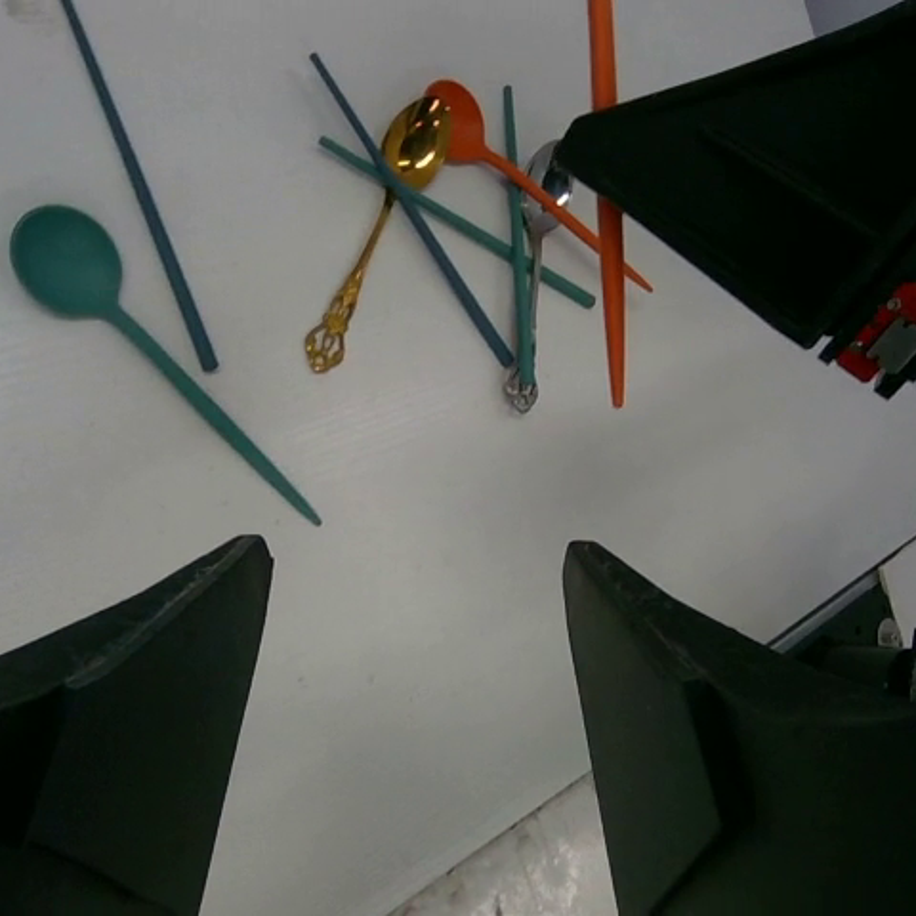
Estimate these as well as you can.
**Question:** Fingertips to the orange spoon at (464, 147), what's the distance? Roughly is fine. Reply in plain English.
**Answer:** 33 cm.

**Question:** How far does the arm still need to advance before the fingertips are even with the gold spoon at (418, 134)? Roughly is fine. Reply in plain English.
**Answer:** Around 30 cm forward.

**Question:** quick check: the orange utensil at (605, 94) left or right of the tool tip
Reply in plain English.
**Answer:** Should be right.

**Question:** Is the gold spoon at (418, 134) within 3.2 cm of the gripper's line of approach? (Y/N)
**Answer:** N

